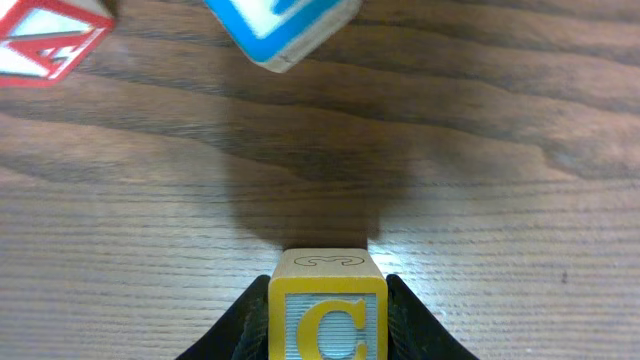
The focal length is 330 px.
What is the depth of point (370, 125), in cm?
10.1
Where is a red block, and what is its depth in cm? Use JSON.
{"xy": [52, 29], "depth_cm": 7.8}
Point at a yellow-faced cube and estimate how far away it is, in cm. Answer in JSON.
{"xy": [327, 286], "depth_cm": 7.9}
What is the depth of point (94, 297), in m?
0.118
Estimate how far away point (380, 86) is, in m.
0.098
